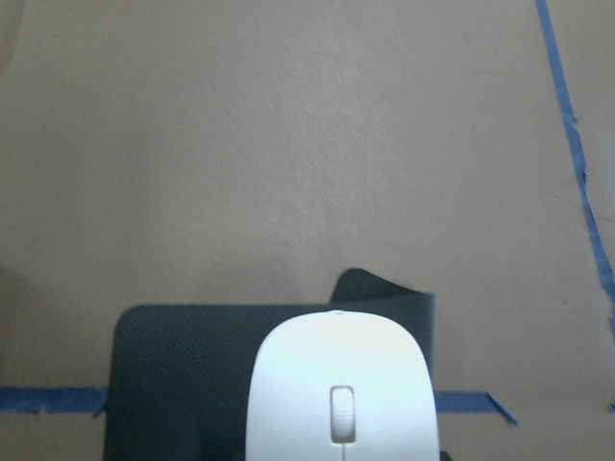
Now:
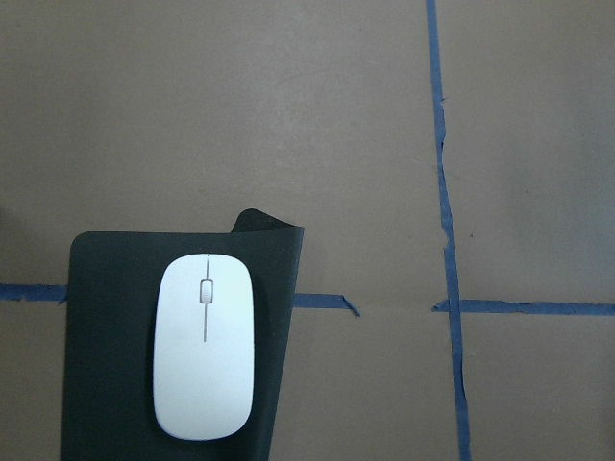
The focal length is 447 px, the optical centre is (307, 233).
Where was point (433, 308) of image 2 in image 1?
[611, 408]
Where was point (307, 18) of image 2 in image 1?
[403, 28]
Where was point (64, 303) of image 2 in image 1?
[102, 415]
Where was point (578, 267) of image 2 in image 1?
out of view
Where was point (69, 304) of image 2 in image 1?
[109, 418]
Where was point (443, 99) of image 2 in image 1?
[575, 119]
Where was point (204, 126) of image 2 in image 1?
[287, 159]
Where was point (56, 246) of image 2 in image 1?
[92, 328]
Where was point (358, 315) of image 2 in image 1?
[513, 422]
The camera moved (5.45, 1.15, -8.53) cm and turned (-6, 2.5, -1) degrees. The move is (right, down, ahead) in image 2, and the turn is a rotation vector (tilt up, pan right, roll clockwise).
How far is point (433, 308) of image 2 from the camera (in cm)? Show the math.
Match in image 1: (611, 408)
Lens distortion: small
Without the rotation = (611, 408) rotated by (6, -2.5, 1) degrees = (571, 357)
Disparity in x = 571 - 433 = 138 px
Pixels from centre = 571 - 307 = 264 px
Depth = (focal length * move right - pixels from centre * move ahead) / disparity = (447 * 5.45 - 264 * (-8.53)) / 138 = (2436.15 - (-2251.92)) / 138 = 4688.07 / 138 = 34.0 cm
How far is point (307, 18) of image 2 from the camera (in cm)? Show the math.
Match in image 1: (403, 28)
Lens distortion: small
Without the rotation = (403, 28) rotated by (6, -2.5, 1) degrees = (392, -28)
Disparity in x = 392 - 307 = 85 px
Pixels from centre = 392 - 307 = 85 px
Depth = (focal length * move right - pixels from centre * move ahead) / disparity = (447 * 5.45 - 85 * (-8.53)) / 85 = (2436.15 - (-725.05)) / 85 = 3161.2 / 85 = 37.2 cm
